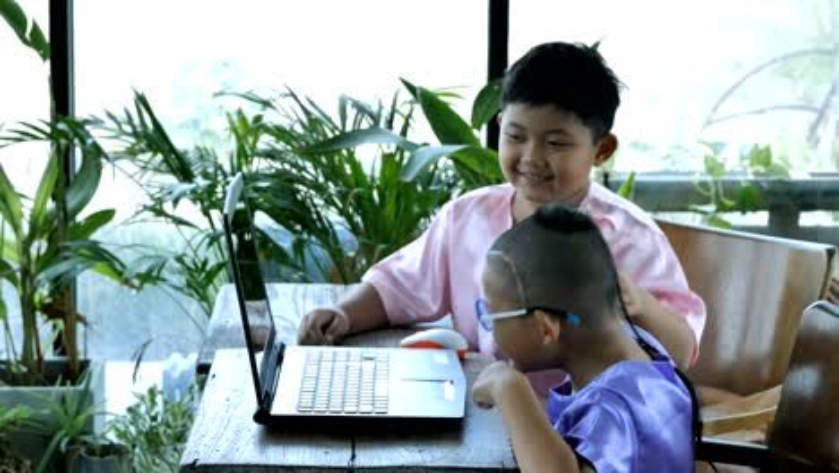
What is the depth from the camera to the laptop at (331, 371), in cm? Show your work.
Opposite edges: (223, 210), (465, 413)
Real span parallel to the image plane ≈ 38.2 cm
Apparent span = √((465 − 223)² + (413 − 210)²) = 316 px
Focal length ≈ 1530 px
Distance = focal length × real span / apparent span = 1530 × 38.2 / 316 = 185.0 cm
